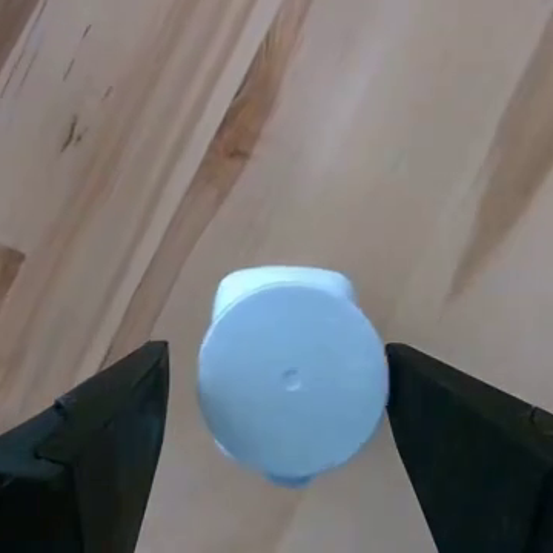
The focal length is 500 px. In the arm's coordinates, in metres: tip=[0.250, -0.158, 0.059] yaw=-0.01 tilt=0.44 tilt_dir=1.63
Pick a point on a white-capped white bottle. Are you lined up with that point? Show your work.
White-capped white bottle: pixel (294, 377)
Spot straight below the gripper: (285, 367)
Error right in the image ~ 0.001 m
Error up in the image ~ -0.001 m
Image right, in the arm's axes = (cos(yaw), sin(yaw)) = (cos(-0.01), sin(-0.01)) = (1.000, -0.010)
Image up, in the arm's axes = (-sin(yaw), cos(yaw)) = (0.010, 1.000)
Move = error right * image right + error up * image up = 0.001 * (1.000, -0.010) + (-0.001) * (0.010, 1.000) = (0.001, -0.001) m
Goal = tip + move = (0.250, -0.158) + (0.001, -0.001) = (0.251, -0.159) m
Length of the move = sqrt(0.001**2 + (-0.001)**2) = 0.001 m
Lined up (within 0.02 m)? 0.001 < 0.02, so yes
